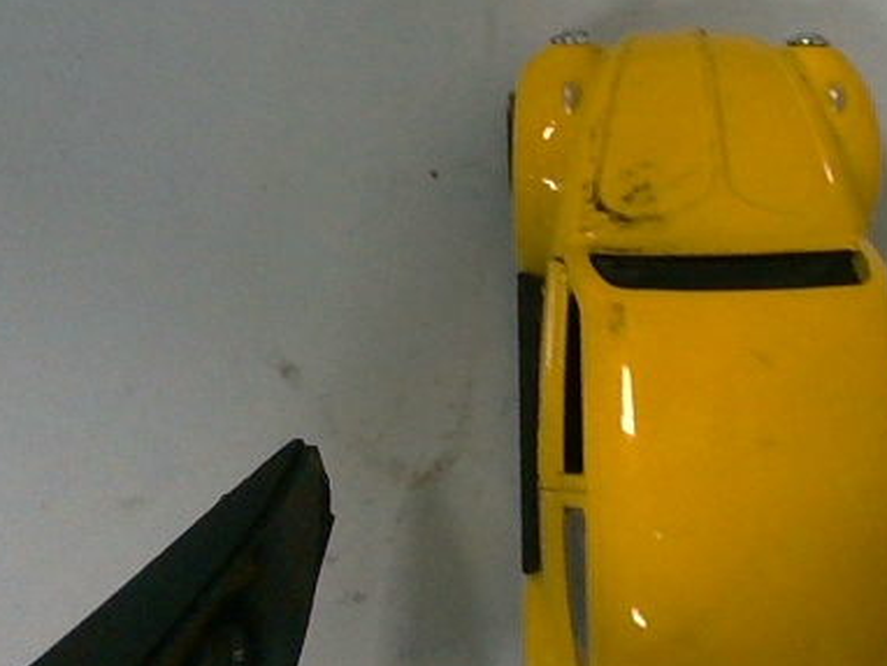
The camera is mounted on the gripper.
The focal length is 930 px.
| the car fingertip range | 15 mm |
